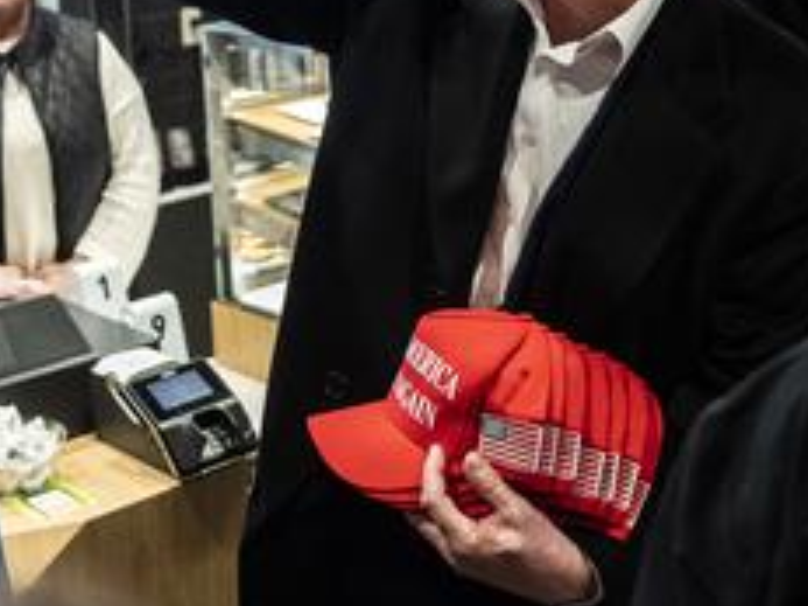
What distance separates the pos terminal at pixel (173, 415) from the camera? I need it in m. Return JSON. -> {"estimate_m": 2.142}
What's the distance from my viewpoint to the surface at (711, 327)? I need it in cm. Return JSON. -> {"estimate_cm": 161.4}
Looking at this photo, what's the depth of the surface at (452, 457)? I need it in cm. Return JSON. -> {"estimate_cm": 154.2}
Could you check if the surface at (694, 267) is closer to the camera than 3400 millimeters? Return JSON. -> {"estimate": true}
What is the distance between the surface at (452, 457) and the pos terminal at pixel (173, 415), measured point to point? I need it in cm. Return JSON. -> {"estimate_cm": 64.6}
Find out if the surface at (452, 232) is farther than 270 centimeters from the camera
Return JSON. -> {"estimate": false}
